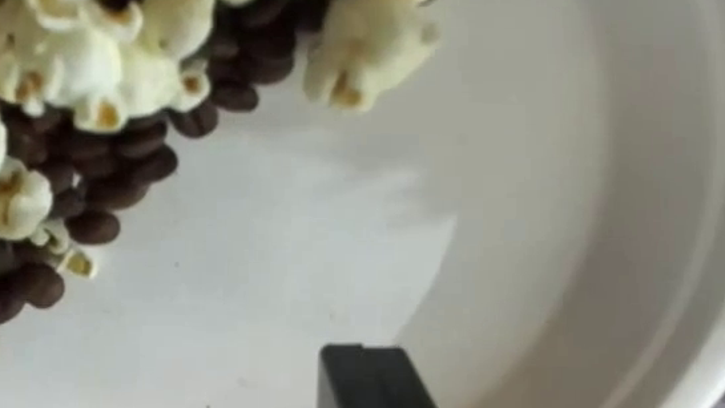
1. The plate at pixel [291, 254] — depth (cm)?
~19.0 cm.
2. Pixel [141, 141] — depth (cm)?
~16.3 cm.
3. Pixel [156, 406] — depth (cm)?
~20.7 cm.
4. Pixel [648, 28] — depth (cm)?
~16.5 cm.
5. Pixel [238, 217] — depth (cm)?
~18.3 cm.
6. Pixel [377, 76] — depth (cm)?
~15.1 cm.
